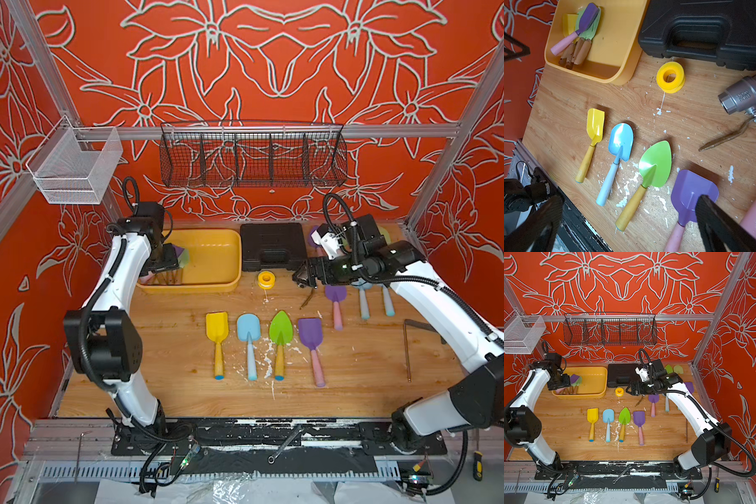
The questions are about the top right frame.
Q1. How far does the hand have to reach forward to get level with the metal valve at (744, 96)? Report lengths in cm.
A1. That'd be 15.5 cm.

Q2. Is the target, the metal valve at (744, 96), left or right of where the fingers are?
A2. I'd say right.

